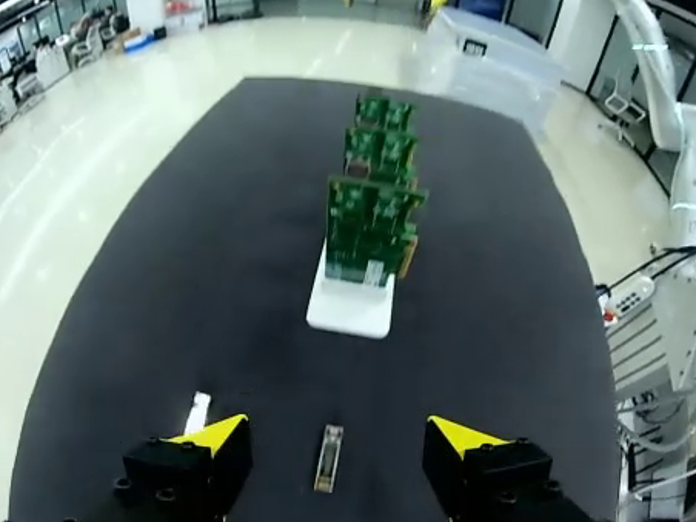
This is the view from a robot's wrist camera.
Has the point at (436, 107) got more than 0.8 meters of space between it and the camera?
No.
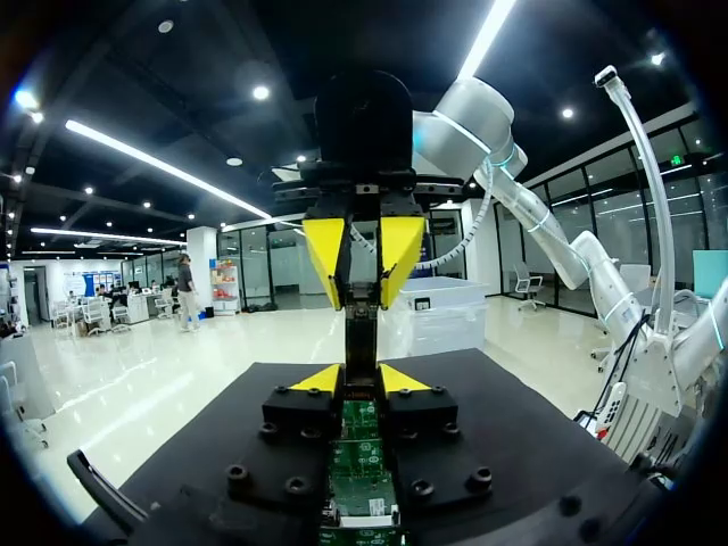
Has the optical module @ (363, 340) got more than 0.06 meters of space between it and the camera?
Yes.
